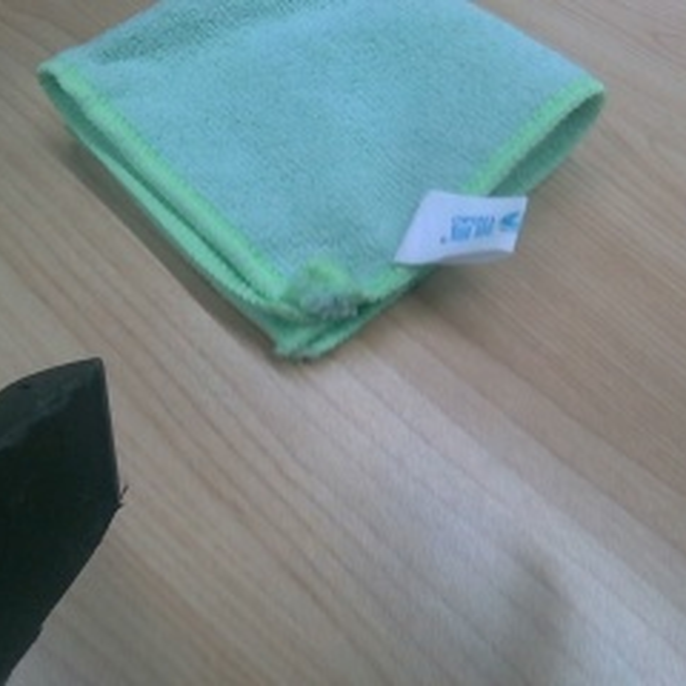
will need to grip the small white label, how wide is it
[inches]
=> About 0.7 in.
Estimate the real-world distance between the towel at (275, 115) and the small white label at (467, 227). [inches]
=> About 2.8 in.
I'd like the distance from the camera to the towel. [inches]
=> About 7.2 in.
